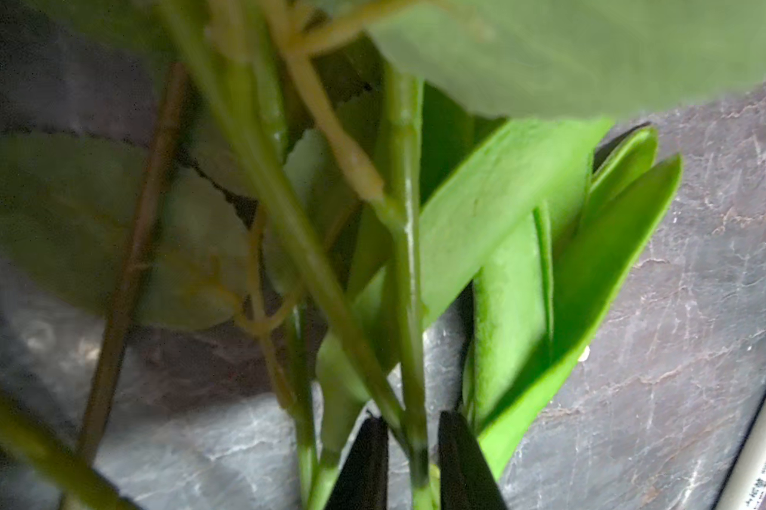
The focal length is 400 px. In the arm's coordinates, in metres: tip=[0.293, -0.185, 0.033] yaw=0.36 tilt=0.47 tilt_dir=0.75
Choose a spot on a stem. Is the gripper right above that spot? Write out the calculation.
Stem: pixel (166, 136)
Spot straight below the gripper: (414, 435)
Offset right in the image ≈ -0.042 m
Offset up in the image ≈ 0.066 m
Image right, in the arm's axes = (cos(yaw), sin(yaw)) = (cos(0.36), sin(0.36)) = (0.936, 0.352)
Image up, in the arm's axes = (-sin(yaw), cos(yaw)) = (-0.352, 0.936)
Move = offset right * image right + offset up * image up = -0.042 * (0.936, 0.352) + 0.066 * (-0.352, 0.936) = (-0.063, 0.047) m
Goal = tip + move = (0.293, -0.185) + (-0.063, 0.047) = (0.230, -0.138) m
Distance to move = sqrt((-0.063)^2 + 0.047^2) = 0.079 m
Lined up (within 0.02 m)? 0.079 >= 0.02, so no
